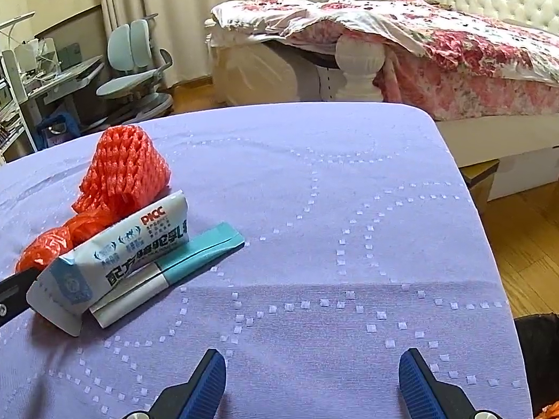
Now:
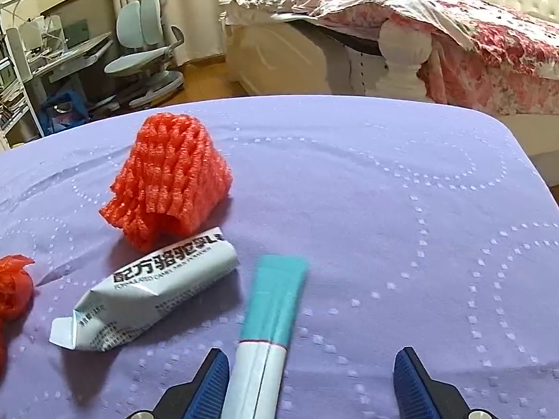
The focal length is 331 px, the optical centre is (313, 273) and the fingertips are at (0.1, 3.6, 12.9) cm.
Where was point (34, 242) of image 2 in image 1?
[29, 228]
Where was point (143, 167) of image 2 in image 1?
[104, 166]
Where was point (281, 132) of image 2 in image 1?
[223, 135]
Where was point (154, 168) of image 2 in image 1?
[112, 163]
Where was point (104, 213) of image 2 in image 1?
[75, 206]
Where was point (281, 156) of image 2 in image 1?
[218, 153]
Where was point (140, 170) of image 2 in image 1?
[101, 169]
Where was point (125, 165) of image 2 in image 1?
[90, 167]
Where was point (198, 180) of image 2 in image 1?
[144, 167]
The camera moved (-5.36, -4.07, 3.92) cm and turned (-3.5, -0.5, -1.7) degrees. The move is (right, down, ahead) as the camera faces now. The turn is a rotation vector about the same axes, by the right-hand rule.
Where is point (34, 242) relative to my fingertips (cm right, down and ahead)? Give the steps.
Match in image 1: (29, 228)
Lens distortion: too large to triangulate
Estimated depth ≈ 18.1 cm
Right of the camera ≈ -21.0 cm
Down from the camera ≈ -2.3 cm
From the fingertips = (right, down, depth) - fingertips = (-21.0, -2.3, 18.1) - (0.1, 3.6, 12.9) = (-21.1, -5.9, 5.2) cm
Would closing now pinch that exact spot? no
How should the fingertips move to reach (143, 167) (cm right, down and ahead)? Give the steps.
Match in image 1: (104, 166)
Lens distortion: too large to triangulate
Estimated depth ≈ 14.1 cm
Right of the camera ≈ -8.4 cm
Down from the camera ≈ -5.2 cm
From the fingertips = (right, down, depth) - fingertips = (-8.4, -5.2, 14.1) - (0.1, 3.6, 12.9) = (-8.5, -8.8, 1.2) cm
Would closing now pinch that exact spot? no
